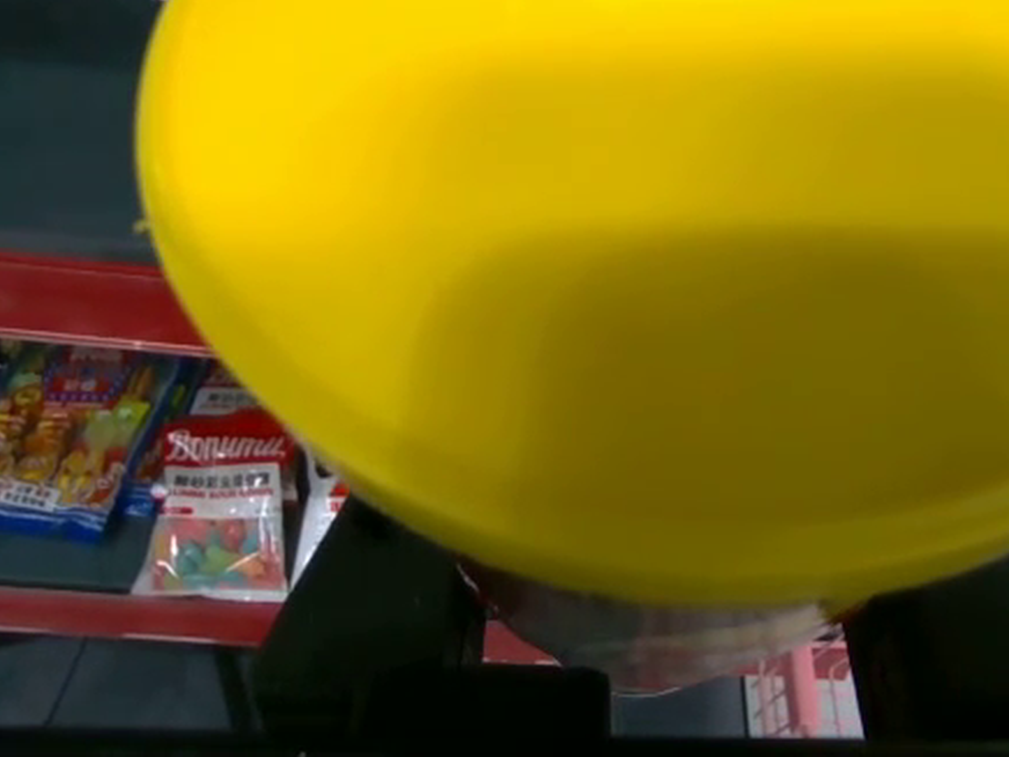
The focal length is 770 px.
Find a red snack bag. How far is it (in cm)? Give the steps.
Location: (216, 556)
Edge pixels: (210, 596), (221, 418)
Apparent size = sqrt((221 - 210)^2 + (596 - 418)^2) = 178 px
Real size ≈ 15.8 cm
Distance = focal length * real size / apparent size = 770 * 15.8 / 178 = 68.3 cm
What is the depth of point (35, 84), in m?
0.410
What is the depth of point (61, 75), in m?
0.417
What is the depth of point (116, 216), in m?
0.346
